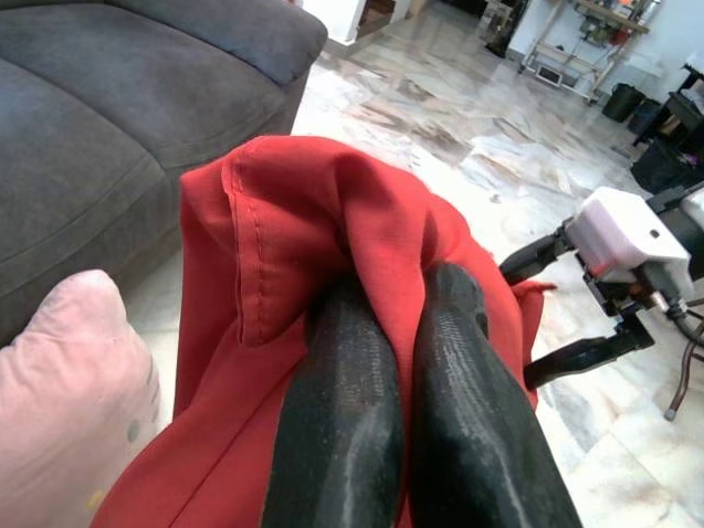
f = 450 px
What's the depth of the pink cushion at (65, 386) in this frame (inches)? 23.1 in.
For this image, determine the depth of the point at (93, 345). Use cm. 63.0 cm.
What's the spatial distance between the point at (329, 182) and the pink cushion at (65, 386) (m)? 0.659 m.
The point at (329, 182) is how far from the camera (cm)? 7.2 cm.
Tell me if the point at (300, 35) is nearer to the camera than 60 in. Yes.
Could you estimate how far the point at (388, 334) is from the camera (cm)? 6.5 cm.
